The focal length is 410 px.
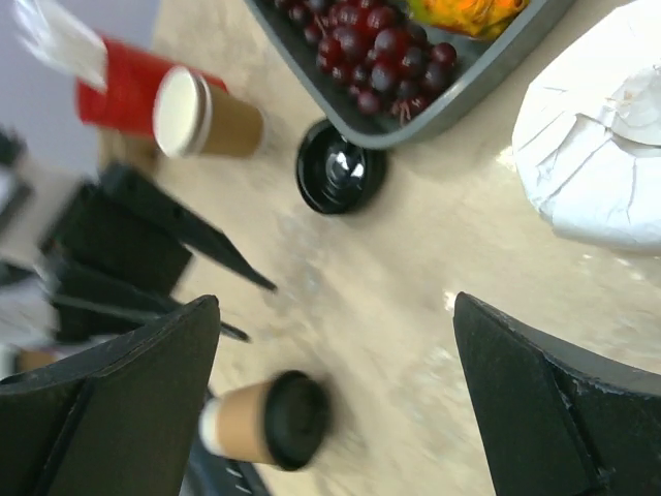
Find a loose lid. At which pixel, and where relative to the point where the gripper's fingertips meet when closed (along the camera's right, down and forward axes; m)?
(339, 165), offset (0.002, -0.101, 0.234)

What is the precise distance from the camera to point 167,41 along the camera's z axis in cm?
66.0

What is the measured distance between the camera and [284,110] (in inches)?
18.50

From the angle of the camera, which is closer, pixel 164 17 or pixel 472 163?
pixel 472 163

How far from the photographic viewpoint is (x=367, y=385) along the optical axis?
0.384m

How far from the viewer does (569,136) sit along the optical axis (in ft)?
0.585

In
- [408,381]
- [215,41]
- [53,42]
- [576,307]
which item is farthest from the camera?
[215,41]

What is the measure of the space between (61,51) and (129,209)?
27.0cm

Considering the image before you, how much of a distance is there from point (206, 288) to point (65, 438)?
0.520 m

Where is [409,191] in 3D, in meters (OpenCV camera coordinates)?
(0.063, -0.055, 0.360)

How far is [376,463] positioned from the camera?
375 millimetres

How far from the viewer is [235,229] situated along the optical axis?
52.4 centimetres

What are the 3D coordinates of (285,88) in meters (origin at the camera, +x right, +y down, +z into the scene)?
(-0.062, -0.192, 0.469)

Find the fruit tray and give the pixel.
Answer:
[471, 93]

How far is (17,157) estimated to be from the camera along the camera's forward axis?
19.4cm

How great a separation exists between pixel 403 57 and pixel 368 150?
0.079 metres

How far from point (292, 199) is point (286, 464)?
266 millimetres

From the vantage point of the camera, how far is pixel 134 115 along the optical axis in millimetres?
474

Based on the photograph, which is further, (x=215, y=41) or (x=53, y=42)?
(x=215, y=41)
